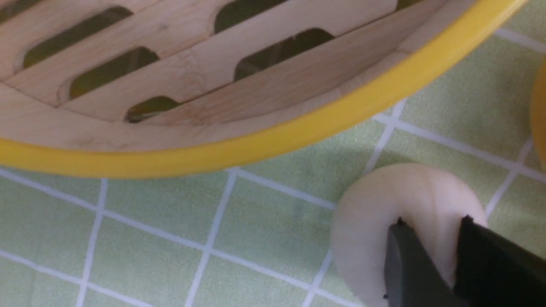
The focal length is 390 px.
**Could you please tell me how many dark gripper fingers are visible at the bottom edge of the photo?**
There are two dark gripper fingers visible.

**Not the pixel distance, the real one: how far is the spot at pixel (132,287) from the bun seen at (384,212), in cm? A rough figure will do. Number only.**
12

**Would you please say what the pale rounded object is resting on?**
On a green checked surface.

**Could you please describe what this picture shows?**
A dark two-fingered gripper is at a pale rounded object on a green surface with white lines, beside a slatted basket with a yellow rim and part of another yellow object.

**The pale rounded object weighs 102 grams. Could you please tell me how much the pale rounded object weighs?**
The pale rounded object weighs 102 grams.

